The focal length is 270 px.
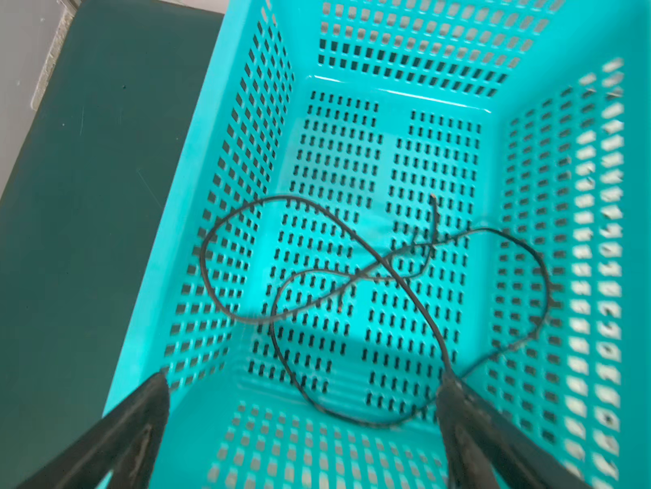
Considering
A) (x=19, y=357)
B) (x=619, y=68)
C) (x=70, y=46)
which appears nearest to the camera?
(x=619, y=68)

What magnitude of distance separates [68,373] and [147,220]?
0.456ft

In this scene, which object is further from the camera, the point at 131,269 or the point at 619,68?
the point at 131,269

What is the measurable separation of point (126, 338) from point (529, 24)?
32.6cm

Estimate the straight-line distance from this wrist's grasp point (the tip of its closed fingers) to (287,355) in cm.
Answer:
14.7

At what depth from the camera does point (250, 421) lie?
195 mm

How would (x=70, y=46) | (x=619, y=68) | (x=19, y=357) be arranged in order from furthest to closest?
(x=70, y=46), (x=19, y=357), (x=619, y=68)

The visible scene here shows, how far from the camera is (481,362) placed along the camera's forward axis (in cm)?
23.2

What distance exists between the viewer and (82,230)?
0.781 feet

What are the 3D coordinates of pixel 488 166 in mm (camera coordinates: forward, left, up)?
(265, -148, 68)

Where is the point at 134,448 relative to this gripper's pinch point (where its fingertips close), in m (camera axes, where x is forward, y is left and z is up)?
(-0.019, 0.046, -0.008)

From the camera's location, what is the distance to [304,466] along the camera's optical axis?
17.5 centimetres

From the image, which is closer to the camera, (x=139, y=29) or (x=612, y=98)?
(x=612, y=98)

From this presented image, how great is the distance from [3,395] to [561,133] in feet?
1.605

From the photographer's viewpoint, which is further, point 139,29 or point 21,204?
point 139,29

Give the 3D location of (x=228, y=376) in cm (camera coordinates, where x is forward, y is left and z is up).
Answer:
(21.8, 7.9, -9.9)

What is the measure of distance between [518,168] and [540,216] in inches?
1.90

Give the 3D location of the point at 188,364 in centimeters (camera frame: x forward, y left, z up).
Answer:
(16.6, 8.6, -7.0)

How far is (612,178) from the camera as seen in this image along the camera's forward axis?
17.7cm

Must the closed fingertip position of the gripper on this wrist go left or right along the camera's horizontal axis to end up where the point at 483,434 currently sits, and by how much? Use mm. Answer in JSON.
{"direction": "right", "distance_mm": 51}

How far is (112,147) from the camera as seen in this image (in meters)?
0.251

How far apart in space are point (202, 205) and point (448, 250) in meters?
0.206

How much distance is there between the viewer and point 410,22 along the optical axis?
21.7 cm

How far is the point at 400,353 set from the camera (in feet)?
0.776

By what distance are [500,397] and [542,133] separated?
18.9 centimetres

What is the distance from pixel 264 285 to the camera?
0.777ft

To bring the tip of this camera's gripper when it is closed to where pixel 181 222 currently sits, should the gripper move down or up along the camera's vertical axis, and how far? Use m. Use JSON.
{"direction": "up", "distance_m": 0.059}
